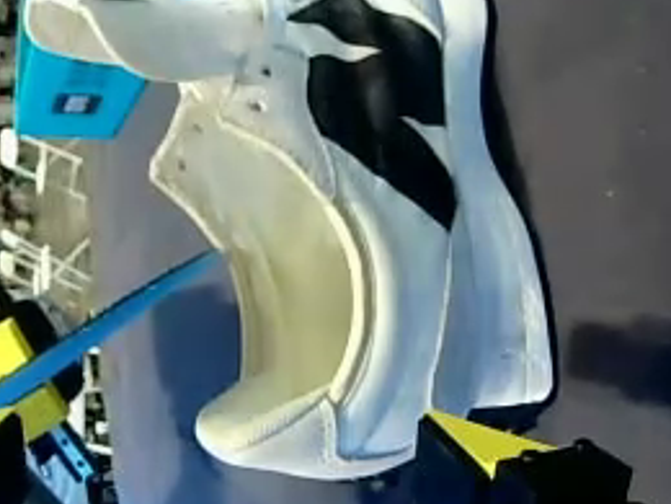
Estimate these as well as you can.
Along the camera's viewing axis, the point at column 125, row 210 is 65 cm out.
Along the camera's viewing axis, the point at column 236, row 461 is 15 cm out.
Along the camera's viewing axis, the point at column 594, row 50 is 17 cm out.
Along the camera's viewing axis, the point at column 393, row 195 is 17 cm out.
